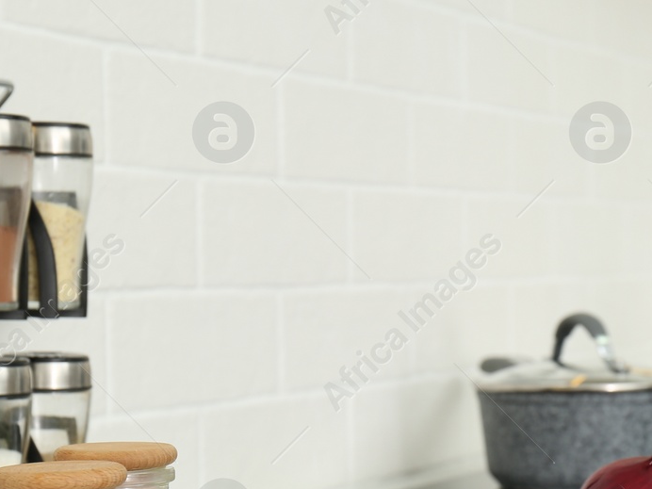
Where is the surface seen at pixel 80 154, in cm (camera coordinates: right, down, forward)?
(-17, -6, 102)

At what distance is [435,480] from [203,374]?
0.37 metres

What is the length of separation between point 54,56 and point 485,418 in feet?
1.92

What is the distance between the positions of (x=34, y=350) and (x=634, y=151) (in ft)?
3.96

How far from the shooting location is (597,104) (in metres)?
1.99

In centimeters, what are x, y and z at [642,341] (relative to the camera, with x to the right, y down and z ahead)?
(48, 15, 210)

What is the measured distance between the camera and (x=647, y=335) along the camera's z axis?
2.11 meters

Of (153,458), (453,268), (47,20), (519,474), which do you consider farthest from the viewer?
(453,268)

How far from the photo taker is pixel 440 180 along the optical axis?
1660mm

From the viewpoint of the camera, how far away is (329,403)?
1.47 meters

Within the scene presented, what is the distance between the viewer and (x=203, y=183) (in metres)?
1.31

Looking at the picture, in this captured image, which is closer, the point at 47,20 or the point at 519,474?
the point at 47,20

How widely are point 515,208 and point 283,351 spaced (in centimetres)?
51

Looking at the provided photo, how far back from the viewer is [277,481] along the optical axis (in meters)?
1.39

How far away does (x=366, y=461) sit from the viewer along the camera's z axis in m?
1.53

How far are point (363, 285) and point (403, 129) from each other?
0.64ft

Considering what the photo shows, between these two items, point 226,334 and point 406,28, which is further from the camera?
point 406,28

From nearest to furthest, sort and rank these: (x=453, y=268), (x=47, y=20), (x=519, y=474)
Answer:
1. (x=47, y=20)
2. (x=519, y=474)
3. (x=453, y=268)

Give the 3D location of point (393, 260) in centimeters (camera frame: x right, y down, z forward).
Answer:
(8, 2, 157)

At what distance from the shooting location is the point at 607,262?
201cm

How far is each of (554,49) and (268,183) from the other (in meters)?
0.65

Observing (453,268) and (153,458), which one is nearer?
(153,458)

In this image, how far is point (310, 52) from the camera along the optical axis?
4.78ft
